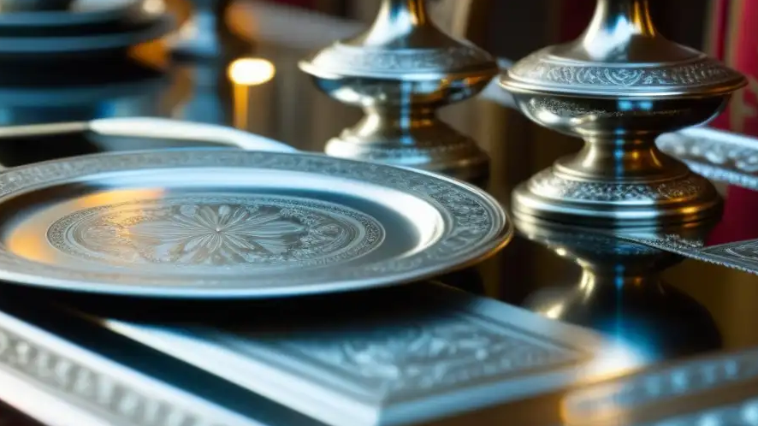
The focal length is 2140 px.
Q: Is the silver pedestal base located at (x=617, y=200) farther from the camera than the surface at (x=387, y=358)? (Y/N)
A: Y
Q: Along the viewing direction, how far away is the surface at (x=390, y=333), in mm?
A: 863 mm
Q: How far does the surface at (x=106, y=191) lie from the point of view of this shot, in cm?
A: 105.0 cm
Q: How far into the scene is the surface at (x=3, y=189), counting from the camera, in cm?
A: 102.2 cm
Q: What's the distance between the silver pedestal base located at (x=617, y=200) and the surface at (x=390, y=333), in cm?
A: 22.0 cm
